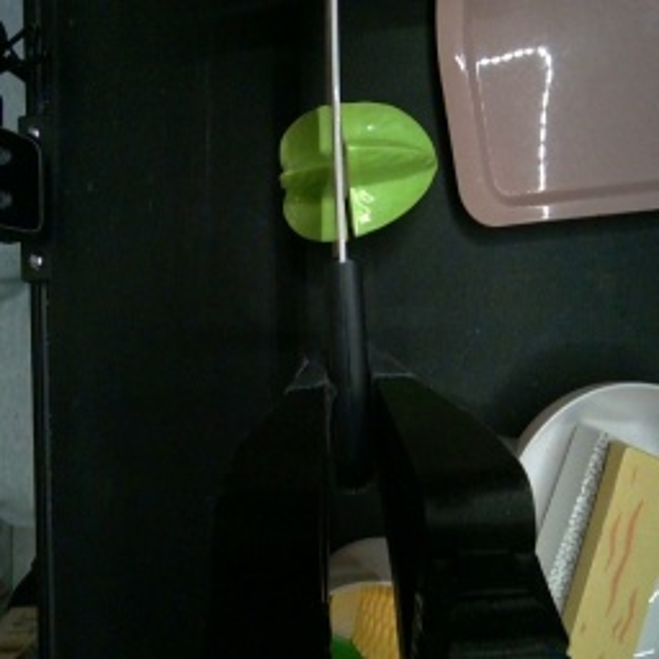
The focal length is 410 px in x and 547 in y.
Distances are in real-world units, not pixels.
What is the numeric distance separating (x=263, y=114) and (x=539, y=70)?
0.473 feet

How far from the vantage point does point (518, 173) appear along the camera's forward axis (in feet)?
0.652

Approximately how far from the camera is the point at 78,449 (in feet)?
0.790

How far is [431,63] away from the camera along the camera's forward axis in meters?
0.212

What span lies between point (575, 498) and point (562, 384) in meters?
0.042

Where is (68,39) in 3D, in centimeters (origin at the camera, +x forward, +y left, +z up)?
(24.3, 16.0, 13.1)

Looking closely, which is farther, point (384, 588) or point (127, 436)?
point (127, 436)

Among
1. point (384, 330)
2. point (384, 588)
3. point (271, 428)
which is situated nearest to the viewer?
point (271, 428)

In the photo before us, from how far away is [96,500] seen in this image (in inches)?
9.42

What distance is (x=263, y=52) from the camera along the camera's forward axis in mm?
228

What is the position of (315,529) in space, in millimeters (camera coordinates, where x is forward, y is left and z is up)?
(71, 3, -26)

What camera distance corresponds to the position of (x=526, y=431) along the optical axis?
7.86 inches

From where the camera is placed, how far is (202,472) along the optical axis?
0.232 metres

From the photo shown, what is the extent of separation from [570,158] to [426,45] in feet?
0.278

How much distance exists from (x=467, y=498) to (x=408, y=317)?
0.144 metres

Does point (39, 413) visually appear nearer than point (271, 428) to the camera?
No

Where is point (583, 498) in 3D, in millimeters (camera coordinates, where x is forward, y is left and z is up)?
(184, -116, -59)

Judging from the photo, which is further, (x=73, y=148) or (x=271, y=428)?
(x=73, y=148)

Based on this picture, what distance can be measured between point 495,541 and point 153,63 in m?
0.259

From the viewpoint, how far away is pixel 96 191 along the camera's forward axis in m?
0.240

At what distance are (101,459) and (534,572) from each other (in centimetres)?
24.3

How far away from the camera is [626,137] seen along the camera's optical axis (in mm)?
193

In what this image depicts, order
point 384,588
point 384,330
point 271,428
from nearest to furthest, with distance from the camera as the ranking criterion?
1. point 271,428
2. point 384,588
3. point 384,330
